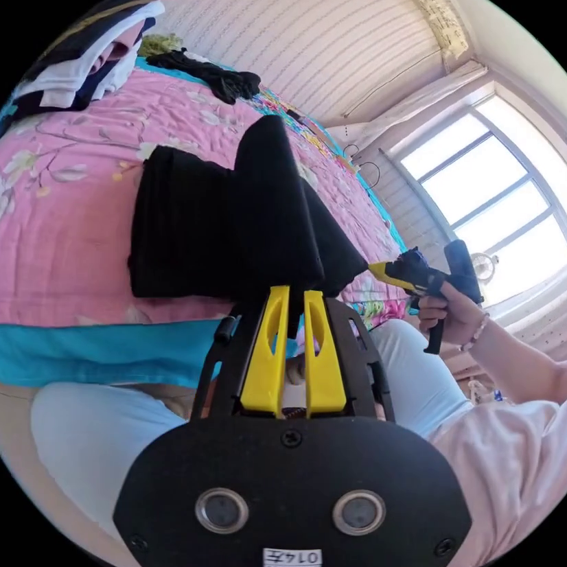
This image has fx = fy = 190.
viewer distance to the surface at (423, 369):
30.7 cm
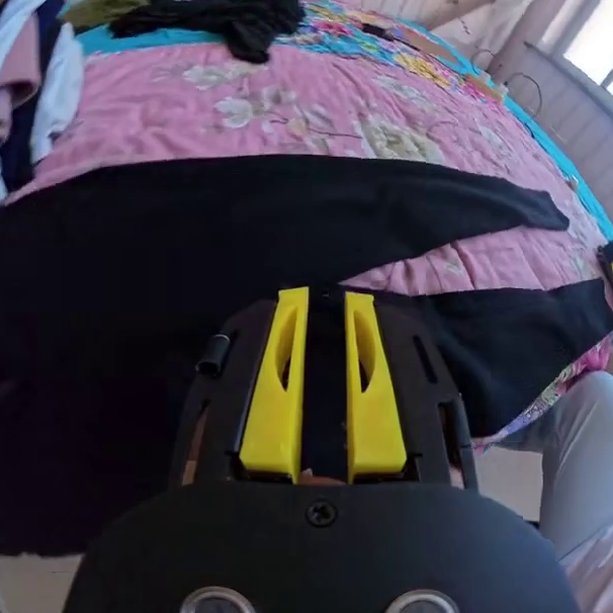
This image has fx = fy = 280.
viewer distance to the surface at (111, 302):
19.4 cm
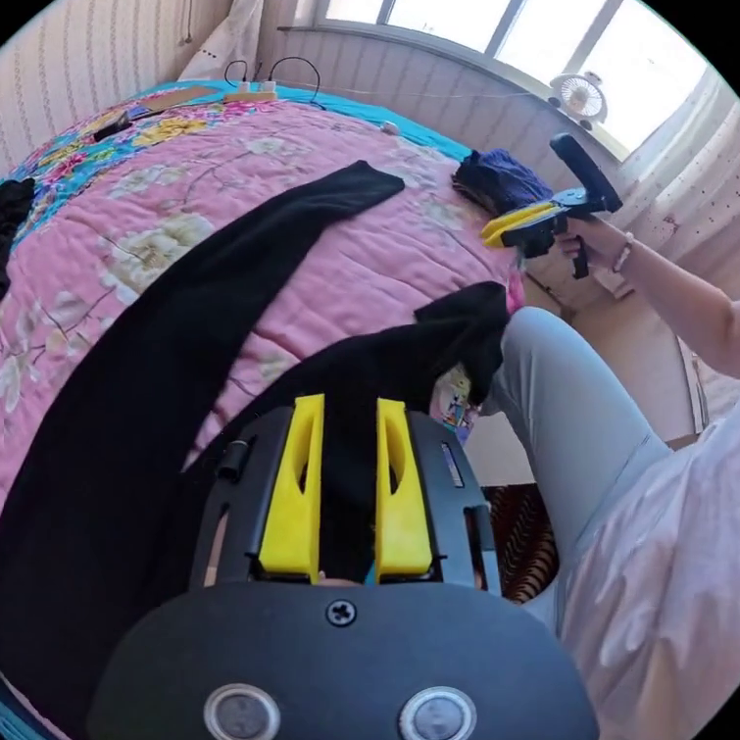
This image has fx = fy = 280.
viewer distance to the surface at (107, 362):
19.3 cm
